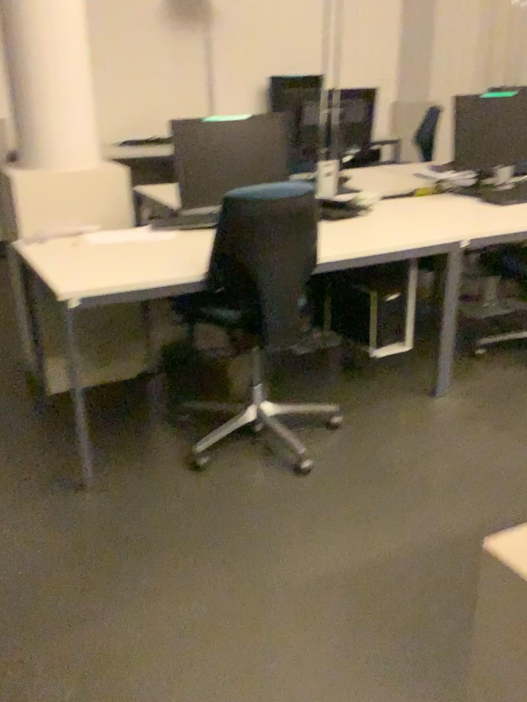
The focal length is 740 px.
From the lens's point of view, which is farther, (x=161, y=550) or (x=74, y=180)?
(x=74, y=180)

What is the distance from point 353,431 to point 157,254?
105cm

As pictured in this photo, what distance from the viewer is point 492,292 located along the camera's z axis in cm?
429

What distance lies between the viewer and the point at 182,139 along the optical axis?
315cm

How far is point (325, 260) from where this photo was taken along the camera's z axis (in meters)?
2.84

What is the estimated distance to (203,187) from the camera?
126 inches

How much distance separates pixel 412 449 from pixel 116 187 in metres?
1.68

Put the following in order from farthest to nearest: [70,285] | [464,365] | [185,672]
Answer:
[464,365], [70,285], [185,672]

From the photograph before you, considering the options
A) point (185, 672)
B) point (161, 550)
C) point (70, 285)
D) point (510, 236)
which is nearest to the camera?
point (185, 672)

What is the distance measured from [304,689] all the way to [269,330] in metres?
1.23

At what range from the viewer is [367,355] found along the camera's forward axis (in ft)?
11.4

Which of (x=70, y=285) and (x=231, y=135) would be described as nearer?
(x=70, y=285)

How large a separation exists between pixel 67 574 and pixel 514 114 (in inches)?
120

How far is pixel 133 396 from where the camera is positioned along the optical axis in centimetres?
337

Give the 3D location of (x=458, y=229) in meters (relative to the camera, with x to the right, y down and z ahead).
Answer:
(0.82, -0.51, 3.13)

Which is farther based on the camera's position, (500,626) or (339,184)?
(339,184)

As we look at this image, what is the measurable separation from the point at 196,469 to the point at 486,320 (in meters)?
2.07

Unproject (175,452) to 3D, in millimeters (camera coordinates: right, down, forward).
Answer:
(-340, 394, 2881)

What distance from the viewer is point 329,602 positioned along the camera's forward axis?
6.74 ft

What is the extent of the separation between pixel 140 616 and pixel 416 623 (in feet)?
2.45

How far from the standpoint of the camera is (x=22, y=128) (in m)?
3.14

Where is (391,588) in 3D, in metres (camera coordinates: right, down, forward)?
(0.37, 0.68, 2.10)

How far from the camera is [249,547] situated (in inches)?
90.8
